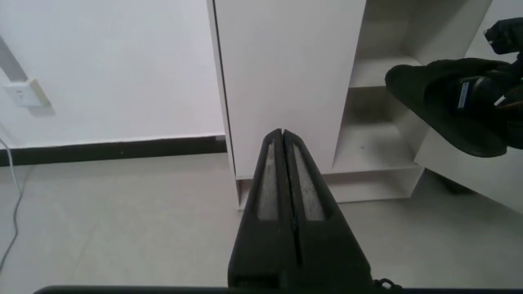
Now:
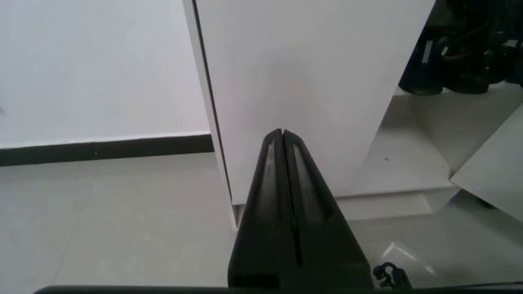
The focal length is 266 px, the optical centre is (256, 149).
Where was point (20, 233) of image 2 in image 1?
[58, 214]
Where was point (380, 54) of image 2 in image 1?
[335, 51]
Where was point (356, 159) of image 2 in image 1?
[331, 136]
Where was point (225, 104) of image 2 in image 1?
[234, 87]
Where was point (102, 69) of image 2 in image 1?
[137, 79]
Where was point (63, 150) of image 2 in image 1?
[95, 149]
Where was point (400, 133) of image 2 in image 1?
[372, 128]
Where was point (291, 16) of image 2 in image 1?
[276, 27]
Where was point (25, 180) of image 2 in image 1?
[62, 174]
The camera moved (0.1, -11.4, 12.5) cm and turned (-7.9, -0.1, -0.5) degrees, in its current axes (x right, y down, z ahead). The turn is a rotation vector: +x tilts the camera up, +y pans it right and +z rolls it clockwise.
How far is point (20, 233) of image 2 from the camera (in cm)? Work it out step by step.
In image 1: (58, 214)
Lens distortion: small
With the camera's turn undone = (58, 214) rotated by (7.9, 0.1, 0.5) degrees = (63, 174)
Disparity in y = 174 - 233 = -59 px
Pixels from centre = 174 - 149 = 25 px
Depth = (focal length × move down - pixels from centre × move ahead) / disparity = (266 × (-11.4) - 25 × 12.5) / (-59) = (-3032.4 - 312.5) / (-59) = -3344.9 / (-59) = 56.7 cm
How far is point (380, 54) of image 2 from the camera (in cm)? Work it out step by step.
In image 1: (335, 51)
Lens distortion: small
With the camera's turn undone = (335, 51) rotated by (7.9, 0.1, 0.5) degrees = (342, 8)
Disparity in y = 8 - 54 = -46 px
Pixels from centre = 8 - 149 = -141 px
Depth = (focal length × move down - pixels from centre × move ahead) / disparity = (266 × (-11.4) - (-141) × 12.5) / (-46) = (-3032.4 - (-1762.5)) / (-46) = -1269.9 / (-46) = 27.6 cm
